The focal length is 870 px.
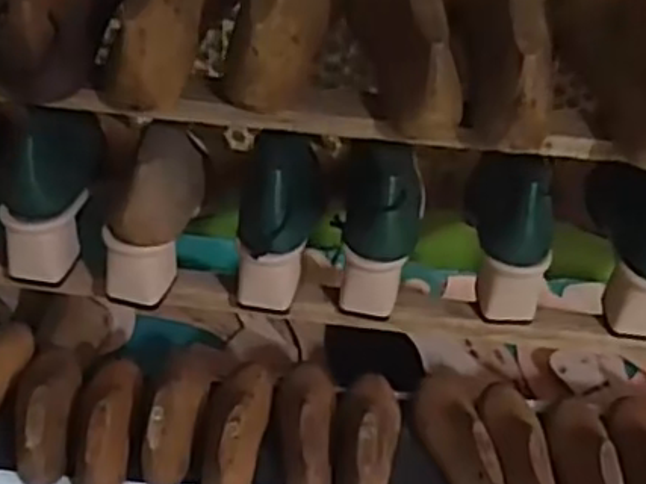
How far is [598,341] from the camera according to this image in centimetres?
71.7

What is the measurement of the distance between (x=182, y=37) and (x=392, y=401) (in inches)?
14.39

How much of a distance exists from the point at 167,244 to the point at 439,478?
299 mm

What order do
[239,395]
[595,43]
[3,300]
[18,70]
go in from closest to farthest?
[18,70]
[595,43]
[239,395]
[3,300]

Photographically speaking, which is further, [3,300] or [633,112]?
[3,300]

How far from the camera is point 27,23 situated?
553 millimetres

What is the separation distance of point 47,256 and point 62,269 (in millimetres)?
21

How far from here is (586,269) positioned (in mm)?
1054

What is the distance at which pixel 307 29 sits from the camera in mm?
618

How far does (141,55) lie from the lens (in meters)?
0.555

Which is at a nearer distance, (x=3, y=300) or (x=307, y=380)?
(x=307, y=380)

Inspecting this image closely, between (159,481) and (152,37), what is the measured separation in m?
0.357

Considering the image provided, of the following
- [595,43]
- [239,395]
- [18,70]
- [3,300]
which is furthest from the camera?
[3,300]

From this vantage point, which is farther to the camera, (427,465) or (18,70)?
(427,465)

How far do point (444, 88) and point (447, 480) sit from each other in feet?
1.120

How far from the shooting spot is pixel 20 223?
699 millimetres

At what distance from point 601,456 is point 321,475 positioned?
0.742ft

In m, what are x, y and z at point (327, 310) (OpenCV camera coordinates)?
(0.004, 0.059, 0.748)

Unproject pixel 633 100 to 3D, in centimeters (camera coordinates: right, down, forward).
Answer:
(20.4, -9.3, 57.3)

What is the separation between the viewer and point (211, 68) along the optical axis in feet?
2.017

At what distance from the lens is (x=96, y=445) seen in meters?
0.684

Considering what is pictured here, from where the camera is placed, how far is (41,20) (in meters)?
0.560

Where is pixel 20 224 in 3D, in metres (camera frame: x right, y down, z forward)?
(-0.239, -0.013, 0.699)
